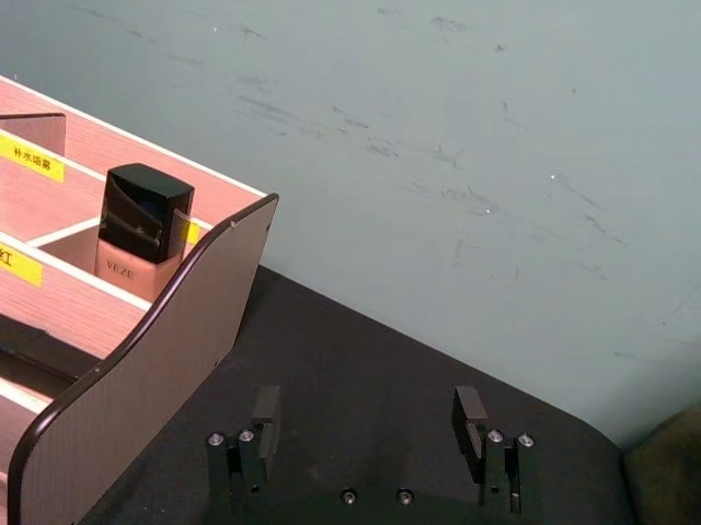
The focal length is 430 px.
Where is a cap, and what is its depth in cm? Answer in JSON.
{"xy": [145, 219], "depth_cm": 21.9}
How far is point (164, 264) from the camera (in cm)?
23.7
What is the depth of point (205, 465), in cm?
25.8
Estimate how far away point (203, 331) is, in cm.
26.5
